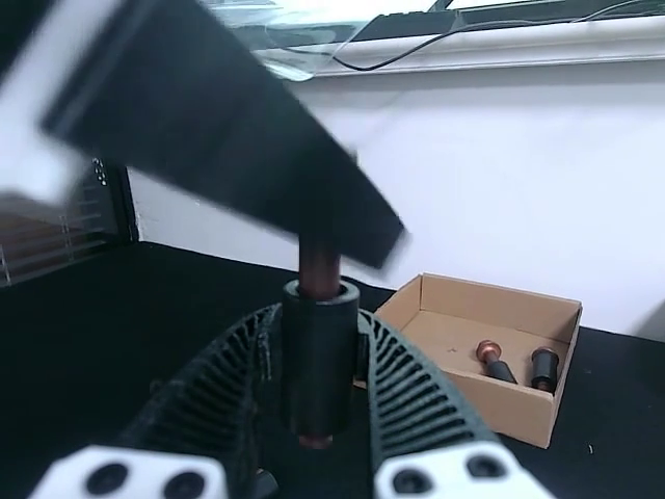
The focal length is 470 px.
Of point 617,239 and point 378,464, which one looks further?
point 617,239

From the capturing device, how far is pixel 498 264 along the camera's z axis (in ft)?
1.560

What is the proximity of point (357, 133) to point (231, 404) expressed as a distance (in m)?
0.446

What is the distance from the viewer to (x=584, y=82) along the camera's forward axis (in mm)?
393

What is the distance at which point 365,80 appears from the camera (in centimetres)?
48.7

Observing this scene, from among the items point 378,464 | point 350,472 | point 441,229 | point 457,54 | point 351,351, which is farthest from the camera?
point 441,229

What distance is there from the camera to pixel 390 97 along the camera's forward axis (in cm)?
47.9

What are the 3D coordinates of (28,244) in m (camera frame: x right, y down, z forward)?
(-0.425, -0.007, 0.632)

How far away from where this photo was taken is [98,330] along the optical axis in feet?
1.594

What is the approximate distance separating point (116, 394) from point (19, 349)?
0.151 metres

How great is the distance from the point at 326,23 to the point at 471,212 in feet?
0.782

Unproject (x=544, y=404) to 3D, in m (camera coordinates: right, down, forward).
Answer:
(0.126, 0.098, 0.296)

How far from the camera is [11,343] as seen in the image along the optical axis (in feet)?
1.529

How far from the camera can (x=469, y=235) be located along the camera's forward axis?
1.579ft

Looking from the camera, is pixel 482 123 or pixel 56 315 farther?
pixel 56 315

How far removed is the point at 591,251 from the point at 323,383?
39.1 centimetres

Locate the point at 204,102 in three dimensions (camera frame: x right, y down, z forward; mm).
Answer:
(-19, -20, 65)

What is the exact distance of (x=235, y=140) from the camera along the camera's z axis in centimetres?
7.1

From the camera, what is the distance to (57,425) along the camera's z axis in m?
0.348

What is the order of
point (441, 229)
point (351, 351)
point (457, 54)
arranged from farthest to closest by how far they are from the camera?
point (441, 229)
point (457, 54)
point (351, 351)

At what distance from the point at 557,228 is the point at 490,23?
19.4cm

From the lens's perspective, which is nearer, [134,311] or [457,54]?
[457,54]

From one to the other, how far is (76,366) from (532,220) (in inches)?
17.37
